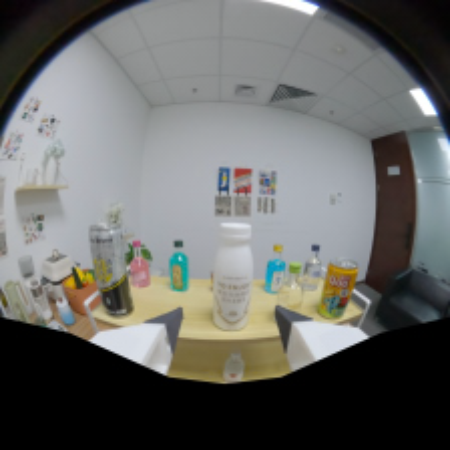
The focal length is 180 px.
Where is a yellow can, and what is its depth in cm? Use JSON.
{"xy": [340, 276], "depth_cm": 21.0}
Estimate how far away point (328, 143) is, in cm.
195.7
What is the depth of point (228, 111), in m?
1.876
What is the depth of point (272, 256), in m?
2.122
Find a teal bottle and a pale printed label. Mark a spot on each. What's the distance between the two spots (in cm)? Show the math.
Teal bottle: at (179, 264), depth ≈ 31.8 cm
Pale printed label: at (232, 294), depth ≈ 20.7 cm
Offset across the image ≈ 9.5 cm
Depth offset = 31.8 − 20.7 = 11.1 cm
Distance = √(offset across the image² + depth offset²) = √(9.5² + 11.1²) = 14.6 cm
